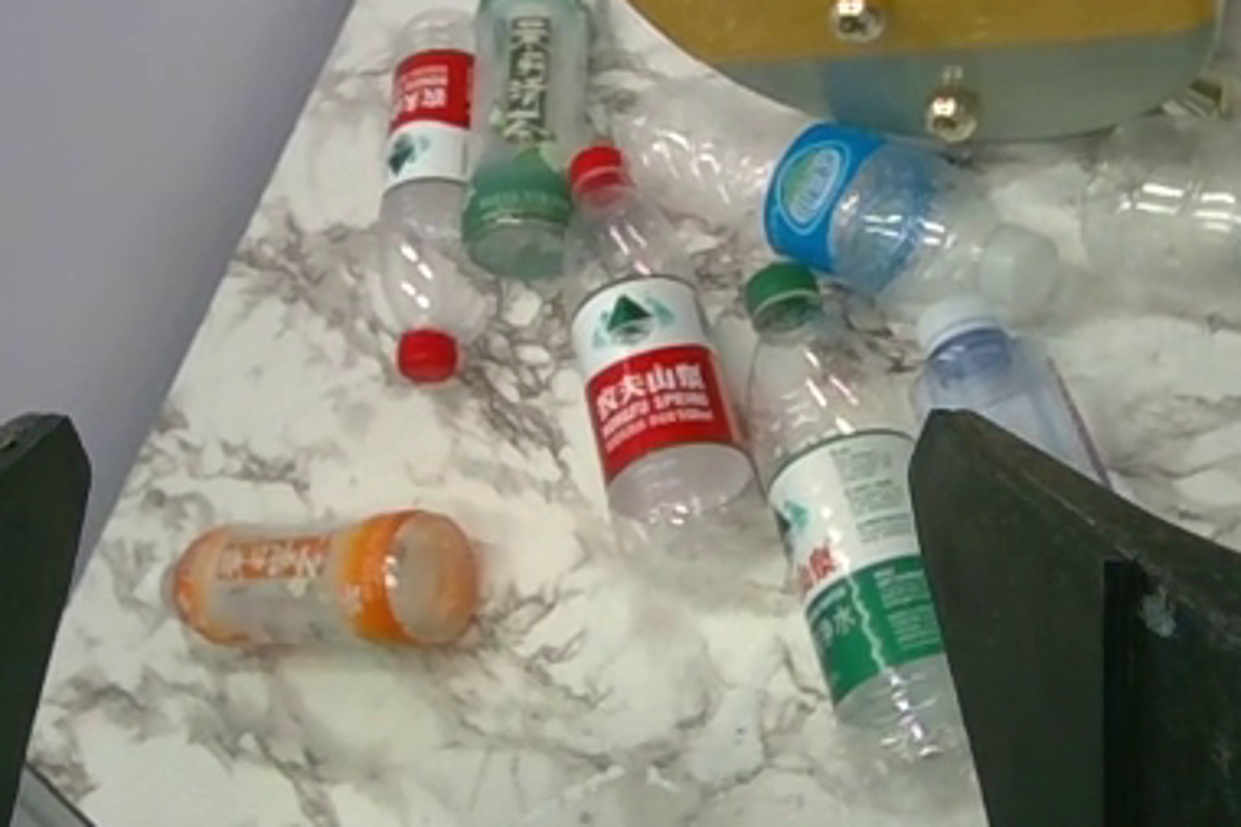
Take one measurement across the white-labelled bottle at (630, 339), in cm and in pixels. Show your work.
Actual span ≈ 6.1 cm
Endpoints: (571, 355), (704, 321)
Span in pixels = √((704 - 571)² + (355 - 321)²) = 137 px
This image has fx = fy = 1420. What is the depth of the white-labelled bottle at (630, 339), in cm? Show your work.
Distance from the camera = focal length × actual span / span in pixels = 1420 × 6.1 / 137 = 63.2 cm
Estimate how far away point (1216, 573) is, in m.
0.096
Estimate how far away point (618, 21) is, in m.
0.817
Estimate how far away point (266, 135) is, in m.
1.026
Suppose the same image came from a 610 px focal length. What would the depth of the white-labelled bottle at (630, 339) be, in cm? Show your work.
Distance from the camera = focal length × actual span / span in pixels = 610 × 6.1 / 137 = 27.2 cm
